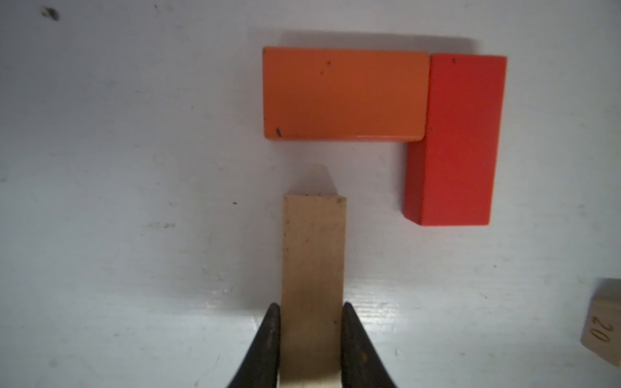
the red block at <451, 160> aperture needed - 29 mm
